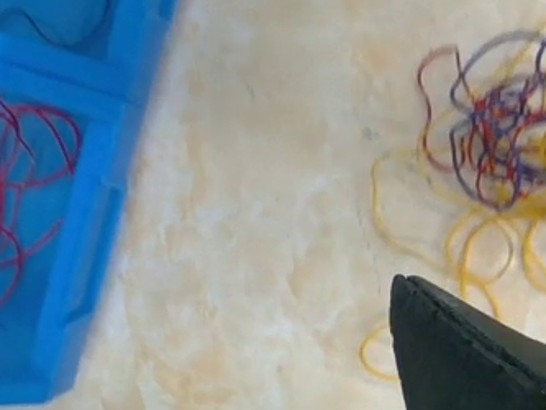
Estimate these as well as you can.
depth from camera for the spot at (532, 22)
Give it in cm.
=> 34.5 centimetres
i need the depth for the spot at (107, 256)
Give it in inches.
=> 14.0 inches
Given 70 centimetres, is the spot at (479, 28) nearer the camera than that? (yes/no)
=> Yes
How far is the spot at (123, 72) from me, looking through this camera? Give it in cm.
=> 31.9 centimetres
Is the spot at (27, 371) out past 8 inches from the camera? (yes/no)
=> Yes
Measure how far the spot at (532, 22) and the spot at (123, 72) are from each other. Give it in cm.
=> 19.1 centimetres
